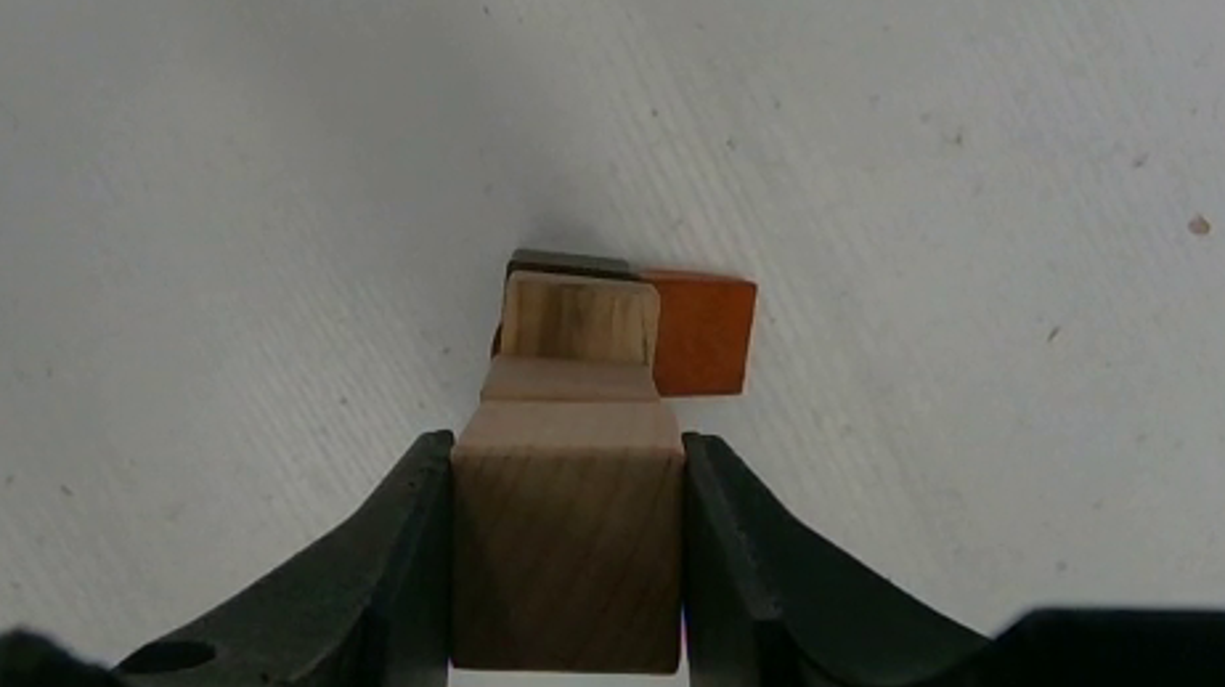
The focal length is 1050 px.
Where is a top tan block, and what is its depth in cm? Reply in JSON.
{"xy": [579, 319], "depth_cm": 20.1}
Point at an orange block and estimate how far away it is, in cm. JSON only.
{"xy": [703, 306], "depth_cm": 25.8}
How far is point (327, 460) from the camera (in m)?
0.277
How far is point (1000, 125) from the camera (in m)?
0.266
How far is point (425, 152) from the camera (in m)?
0.266
